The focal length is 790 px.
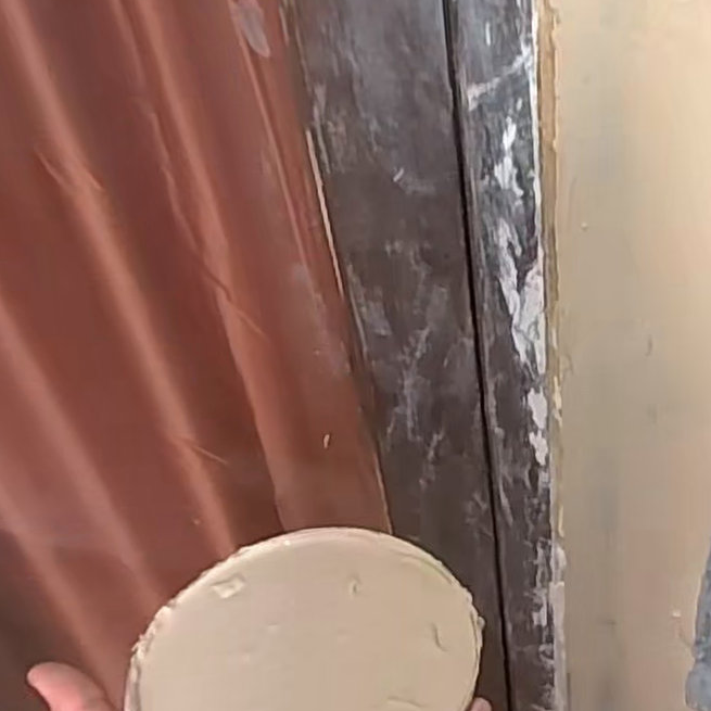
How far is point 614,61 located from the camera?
12.52 inches

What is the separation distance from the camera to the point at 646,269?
350 mm

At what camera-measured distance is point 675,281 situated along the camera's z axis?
348 millimetres

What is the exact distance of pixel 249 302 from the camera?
82.4cm

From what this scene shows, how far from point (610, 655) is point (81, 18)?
23.63 inches

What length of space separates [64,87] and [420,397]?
402 millimetres

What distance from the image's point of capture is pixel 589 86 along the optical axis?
1.070 feet

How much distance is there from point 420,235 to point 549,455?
0.136 m

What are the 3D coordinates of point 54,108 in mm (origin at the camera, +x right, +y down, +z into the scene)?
(-217, -176, 682)

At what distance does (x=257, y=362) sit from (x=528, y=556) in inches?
17.74

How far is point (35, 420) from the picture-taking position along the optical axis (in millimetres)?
994

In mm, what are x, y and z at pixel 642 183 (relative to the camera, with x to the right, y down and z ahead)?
(123, -70, 334)

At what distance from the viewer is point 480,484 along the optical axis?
0.466 m

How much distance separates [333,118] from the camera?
390 millimetres

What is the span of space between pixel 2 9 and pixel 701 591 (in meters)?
0.620

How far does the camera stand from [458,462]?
46.3 cm

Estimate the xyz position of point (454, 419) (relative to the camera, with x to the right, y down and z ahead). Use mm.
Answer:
(59, 39, 447)

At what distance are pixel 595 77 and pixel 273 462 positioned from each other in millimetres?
647
